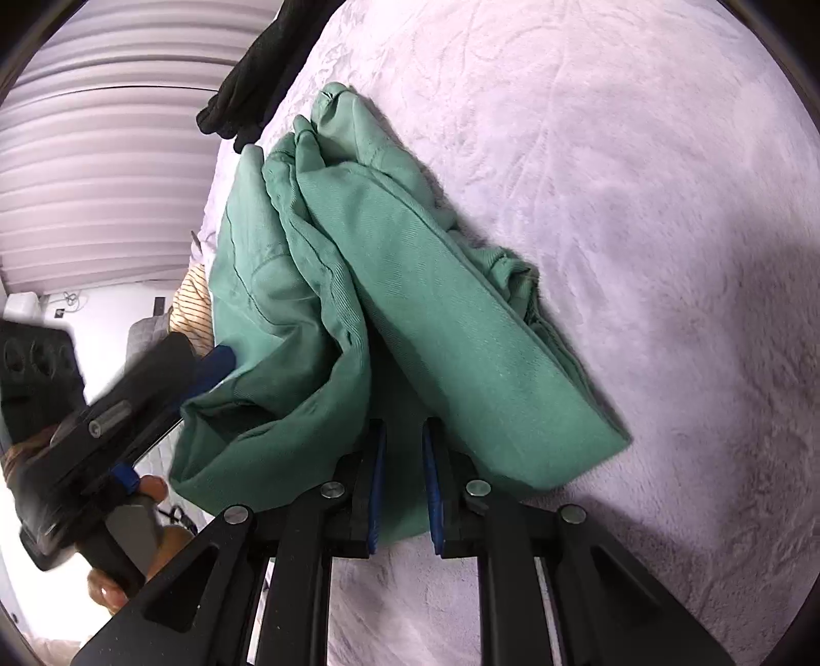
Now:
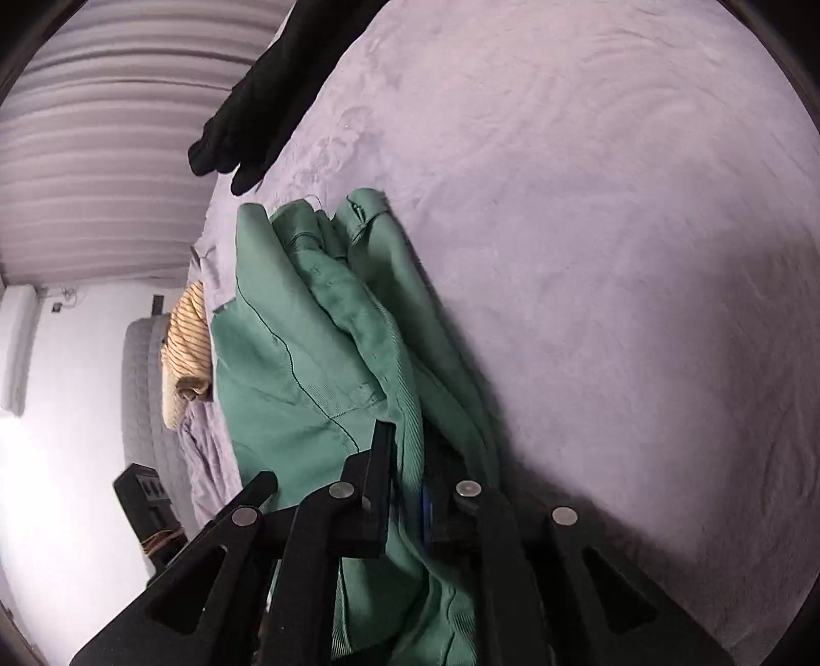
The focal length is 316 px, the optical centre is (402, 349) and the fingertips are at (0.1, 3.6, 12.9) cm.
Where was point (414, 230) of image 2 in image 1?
[373, 93]
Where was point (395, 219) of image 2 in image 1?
[358, 93]
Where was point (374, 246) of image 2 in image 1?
[339, 116]
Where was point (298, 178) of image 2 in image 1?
[292, 109]
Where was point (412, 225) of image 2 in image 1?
[371, 90]
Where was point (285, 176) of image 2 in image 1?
[282, 114]
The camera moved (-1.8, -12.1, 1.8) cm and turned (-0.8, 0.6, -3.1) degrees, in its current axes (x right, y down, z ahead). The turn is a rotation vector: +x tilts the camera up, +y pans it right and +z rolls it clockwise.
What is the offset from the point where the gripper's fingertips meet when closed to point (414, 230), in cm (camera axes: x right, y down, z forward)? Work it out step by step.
Match in image 1: (373, 93)
Lens distortion: too large to triangulate
Depth ≈ 11.9 cm
Right of the camera ≈ 0.5 cm
Down from the camera ≈ -4.7 cm
From the fingertips = (right, down, depth) - fingertips = (0.5, -4.7, 11.9) - (0.1, 3.6, 12.9) = (0.4, -8.3, -1.0) cm
Between the fingers? no
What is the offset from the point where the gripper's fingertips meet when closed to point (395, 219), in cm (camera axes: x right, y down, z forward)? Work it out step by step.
Match in image 1: (358, 93)
Lens distortion: too large to triangulate
Depth ≈ 12.9 cm
Right of the camera ≈ -0.3 cm
Down from the camera ≈ -5.7 cm
From the fingertips = (right, down, depth) - fingertips = (-0.3, -5.7, 12.9) - (0.1, 3.6, 12.9) = (-0.4, -9.3, 0.0) cm
Between the fingers? no
